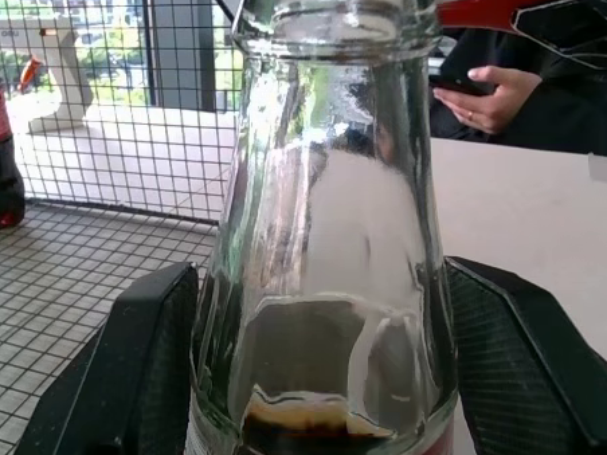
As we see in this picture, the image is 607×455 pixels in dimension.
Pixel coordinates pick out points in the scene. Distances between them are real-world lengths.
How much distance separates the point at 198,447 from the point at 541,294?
60mm

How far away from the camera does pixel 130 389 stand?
0.204 feet

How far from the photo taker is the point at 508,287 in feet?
0.265

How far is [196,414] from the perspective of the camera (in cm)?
8.6

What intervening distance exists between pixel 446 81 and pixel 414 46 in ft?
2.448

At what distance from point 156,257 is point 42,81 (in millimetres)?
347

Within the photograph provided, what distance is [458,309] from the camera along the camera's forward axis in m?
0.091

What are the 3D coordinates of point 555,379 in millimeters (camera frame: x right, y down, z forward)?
(30, 18, 63)

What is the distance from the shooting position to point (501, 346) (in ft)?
0.250

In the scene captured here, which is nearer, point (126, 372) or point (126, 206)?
point (126, 372)

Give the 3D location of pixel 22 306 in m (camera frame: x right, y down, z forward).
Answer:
(-0.159, 0.045, 0.286)

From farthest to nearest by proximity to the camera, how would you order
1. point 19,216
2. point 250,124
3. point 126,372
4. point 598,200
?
point 598,200 > point 19,216 > point 250,124 > point 126,372

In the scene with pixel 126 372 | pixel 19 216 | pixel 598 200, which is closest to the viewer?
pixel 126 372

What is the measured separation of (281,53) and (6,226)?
36.0 centimetres

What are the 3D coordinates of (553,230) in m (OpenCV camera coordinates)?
(0.190, 0.002, 0.411)

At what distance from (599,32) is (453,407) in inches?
4.75

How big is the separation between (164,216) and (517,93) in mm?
585

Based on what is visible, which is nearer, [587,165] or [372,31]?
[372,31]

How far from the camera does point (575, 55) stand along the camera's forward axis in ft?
0.514

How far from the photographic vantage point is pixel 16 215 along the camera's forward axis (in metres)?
0.369

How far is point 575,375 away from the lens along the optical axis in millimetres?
64

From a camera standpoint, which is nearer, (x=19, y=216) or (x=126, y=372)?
(x=126, y=372)

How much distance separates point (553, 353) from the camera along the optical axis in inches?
2.62
